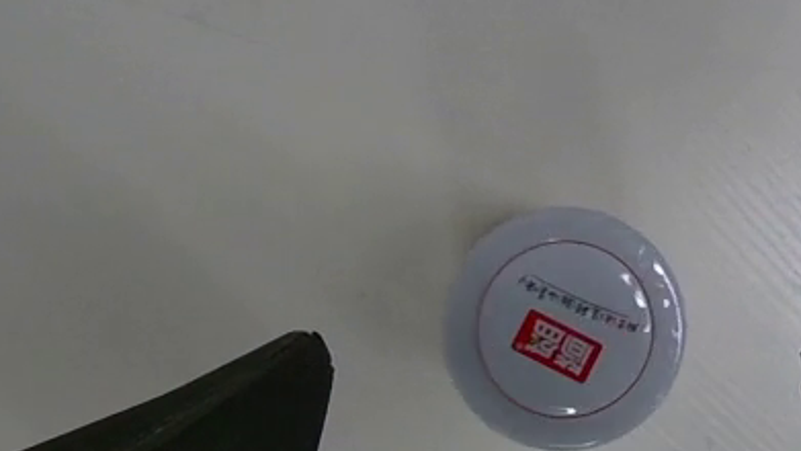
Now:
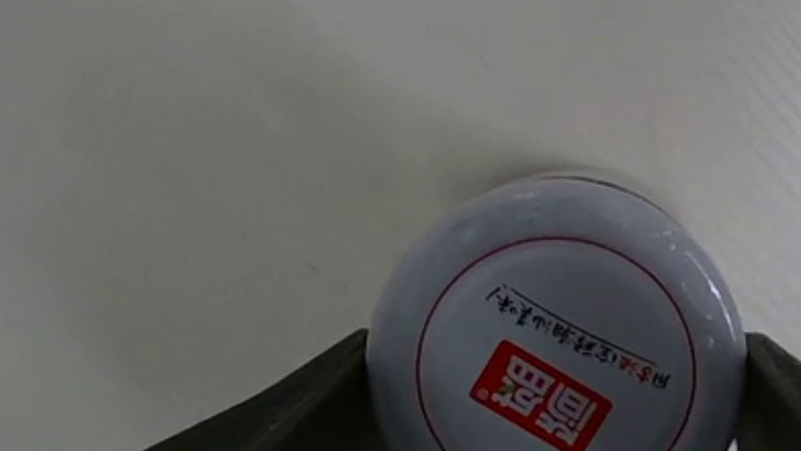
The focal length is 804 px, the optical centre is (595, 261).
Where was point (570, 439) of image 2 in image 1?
[577, 371]
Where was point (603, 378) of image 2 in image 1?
[596, 329]
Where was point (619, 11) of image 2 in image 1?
[592, 100]
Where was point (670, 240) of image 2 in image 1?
[643, 237]
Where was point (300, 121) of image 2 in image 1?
[354, 181]
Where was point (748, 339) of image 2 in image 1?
on the gripper
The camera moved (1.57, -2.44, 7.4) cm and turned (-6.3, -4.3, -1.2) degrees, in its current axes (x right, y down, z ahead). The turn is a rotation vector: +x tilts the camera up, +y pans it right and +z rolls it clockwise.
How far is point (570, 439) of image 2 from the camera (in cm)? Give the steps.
Same point in image 1: (577, 371)
Lens distortion: small
Corrected for the turn = (577, 371) rotated by (6.3, 4.3, 1.2) degrees = (636, 282)
Parallax in y = 282 - 439 = -157 px
Pixels from centre = 282 - 261 = 21 px
Depth = (focal length * move down - pixels from centre * move ahead) / parallax = (804 * (-2.44) - 21 * 7.4) / (-157) = (-1961.76 - 155.4) / (-157) = -2117.16 / (-157) = 13.5 cm
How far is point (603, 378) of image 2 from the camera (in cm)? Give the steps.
Same point in image 1: (596, 329)
Lens distortion: small
Corrected for the turn = (596, 329) rotated by (6.3, 4.3, 1.2) degrees = (656, 241)
Parallax in y = 241 - 378 = -137 px
Pixels from centre = 241 - 261 = -20 px
Depth = (focal length * move down - pixels from centre * move ahead) / parallax = (804 * (-2.44) - (-20) * 7.4) / (-137) = (-1961.76 - (-148)) / (-137) = -1813.76 / (-137) = 13.2 cm
